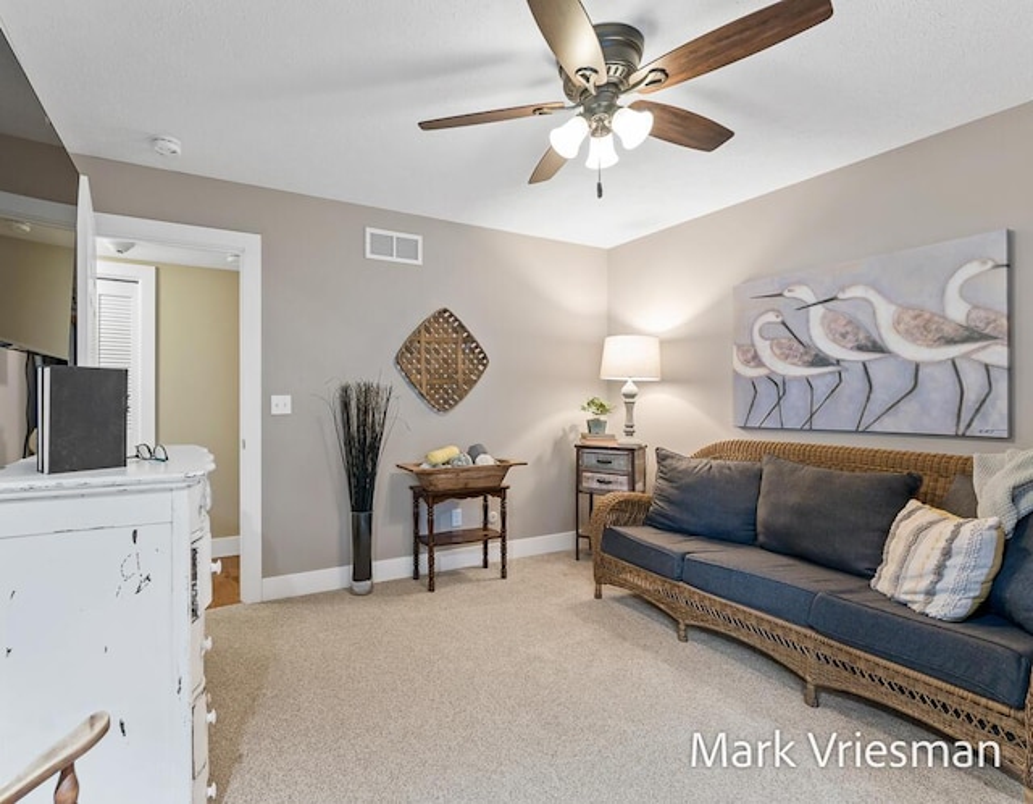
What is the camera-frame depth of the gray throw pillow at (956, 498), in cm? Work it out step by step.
Edge pixels: (961, 474), (961, 517)
Actual size parallel to the image plane ≈ 18.0 cm
Size in the image = 517 − 474 = 43 px
Focal length ≈ 590 px
Depth = focal length × actual size ÷ size in the image = 590 × 18.0 ÷ 43 = 247.0 cm
